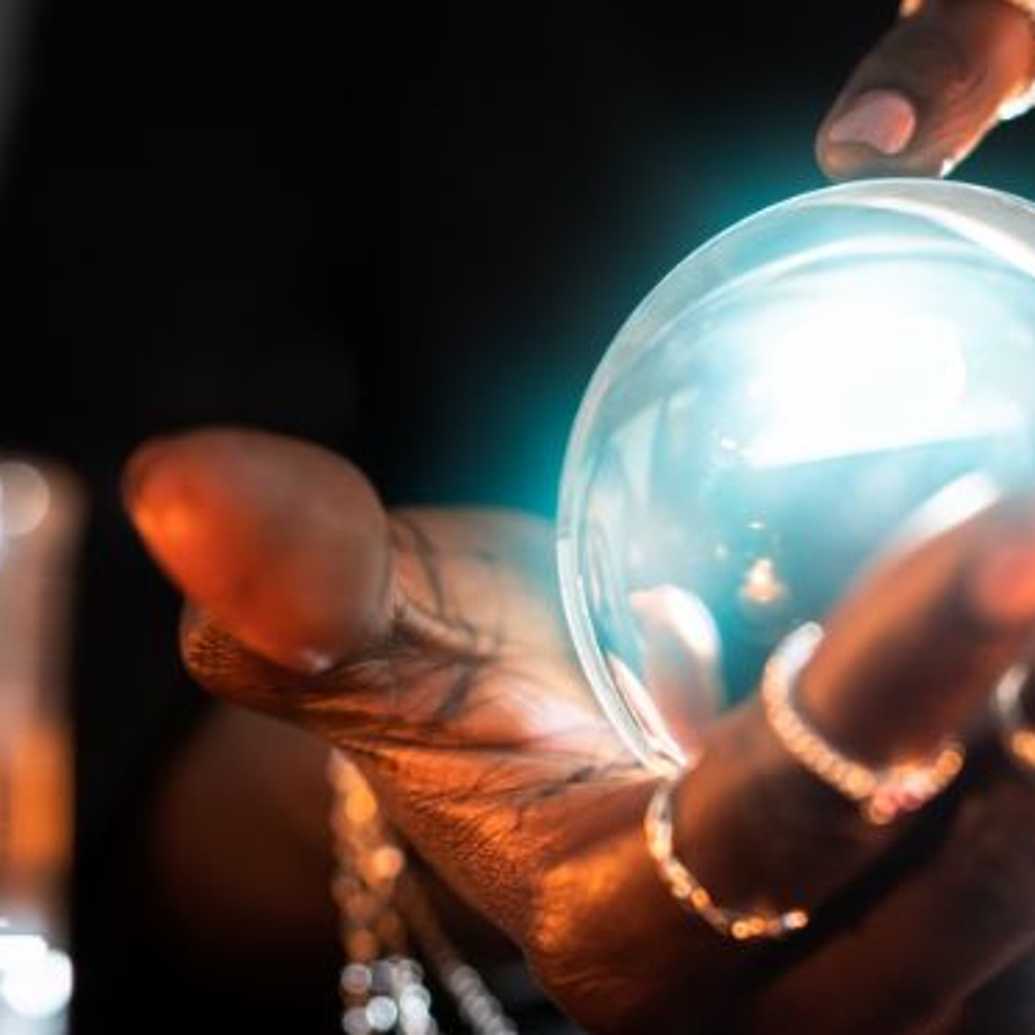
Say the depth of the silver ring @ (831, 761).
A. 25.7 in
B. 15.9 in
=> B
Say the depth of the crystal ball @ (847, 425).
A. 10.2 in
B. 44.8 in
C. 16.7 in
D. 27.4 in
=> C
Say the depth of pixel (967, 811).
A. 33.9 in
B. 144.7 in
C. 70.0 in
D. 16.4 in
=> D
